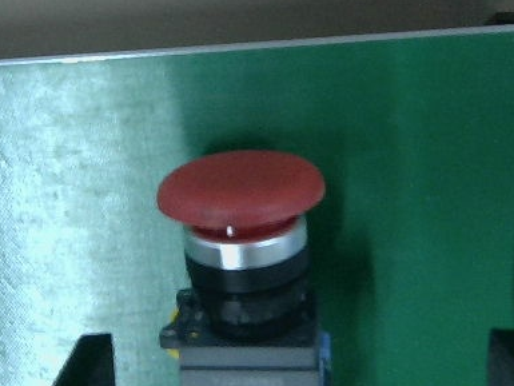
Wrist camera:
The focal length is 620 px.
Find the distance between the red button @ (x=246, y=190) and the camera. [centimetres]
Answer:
Around 14.2 centimeters
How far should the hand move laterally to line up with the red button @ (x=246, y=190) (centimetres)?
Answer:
1.3 centimeters left
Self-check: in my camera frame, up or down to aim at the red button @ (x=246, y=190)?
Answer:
Up
